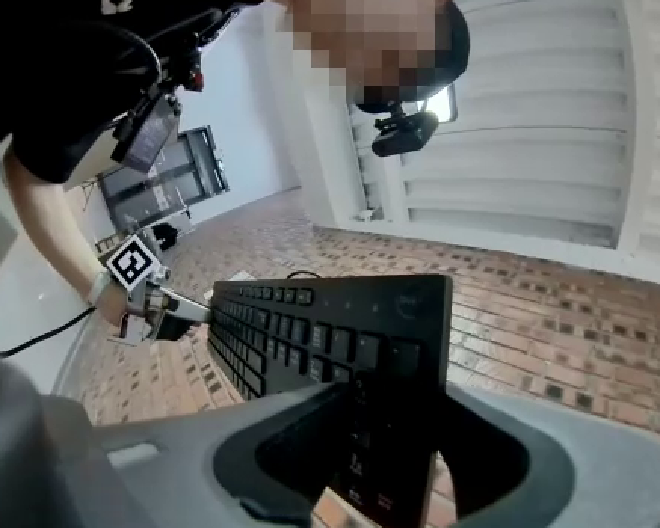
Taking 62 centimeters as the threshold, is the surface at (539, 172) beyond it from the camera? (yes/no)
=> Yes
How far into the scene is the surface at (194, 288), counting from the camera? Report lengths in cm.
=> 165.0 centimeters
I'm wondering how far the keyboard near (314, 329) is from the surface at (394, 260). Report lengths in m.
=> 1.077 meters
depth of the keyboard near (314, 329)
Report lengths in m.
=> 0.129 meters
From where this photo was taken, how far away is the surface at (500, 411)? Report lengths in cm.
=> 5.6 centimeters
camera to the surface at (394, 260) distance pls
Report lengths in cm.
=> 114.8 centimeters
